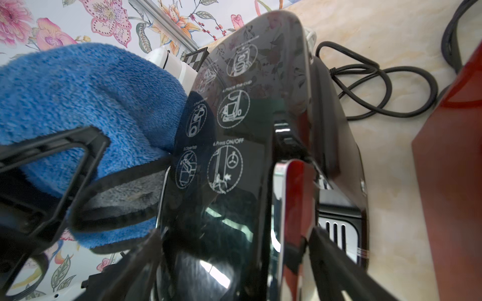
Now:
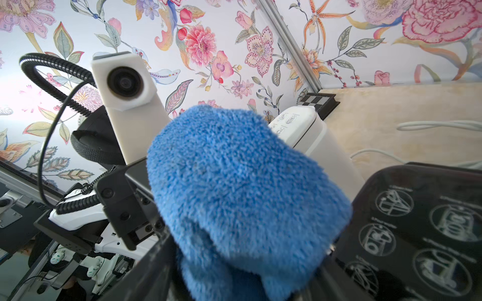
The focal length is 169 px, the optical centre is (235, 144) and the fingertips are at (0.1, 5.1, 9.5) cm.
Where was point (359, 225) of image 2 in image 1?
[186, 119]
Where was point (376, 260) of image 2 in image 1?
[195, 139]
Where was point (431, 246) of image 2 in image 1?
[227, 93]
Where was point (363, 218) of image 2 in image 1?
[189, 111]
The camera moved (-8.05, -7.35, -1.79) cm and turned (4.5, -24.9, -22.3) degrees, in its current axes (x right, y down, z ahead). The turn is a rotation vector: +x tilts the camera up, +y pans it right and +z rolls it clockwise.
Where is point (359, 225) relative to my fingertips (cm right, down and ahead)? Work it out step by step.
In image 1: (186, 119)
Lens distortion: small
Without the rotation = (186, 119) rotated by (-4.5, 24.9, 22.3) degrees = (270, 131)
Disparity in y = 131 - 225 = -94 px
Pixels from centre = 131 - 144 = -13 px
Depth = (focal length * move down - pixels from centre * move ahead) / disparity = (169 * (-7.35) - (-13) * (-1.79)) / (-94) = (-1242.15 - 23.27) / (-94) = -1265.42 / (-94) = 13.5 cm
Right of the camera ≈ 10.0 cm
Down from the camera ≈ 6.1 cm
Offset = (right, down, depth) - fingertips = (10.0, 6.1, 13.5) - (0.1, 5.1, 9.5) = (9.9, 1.0, 4.0) cm
Is that point where the fingertips would close? no
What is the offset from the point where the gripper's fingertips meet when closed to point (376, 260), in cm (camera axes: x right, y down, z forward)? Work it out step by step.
In image 1: (195, 139)
Lens distortion: small
Without the rotation = (195, 139) rotated by (-4.5, 24.9, 22.3) degrees = (270, 152)
Disparity in y = 152 - 260 = -108 px
Pixels from centre = 152 - 144 = 8 px
Depth = (focal length * move down - pixels from centre * move ahead) / disparity = (169 * (-7.35) - 8 * (-1.79)) / (-108) = (-1242.15 - (-14.32)) / (-108) = -1227.83 / (-108) = 11.4 cm
Right of the camera ≈ 9.6 cm
Down from the camera ≈ 7.4 cm
Offset = (right, down, depth) - fingertips = (9.6, 7.4, 11.4) - (0.1, 5.1, 9.5) = (9.5, 2.3, 1.9) cm
Is that point where the fingertips would close? no
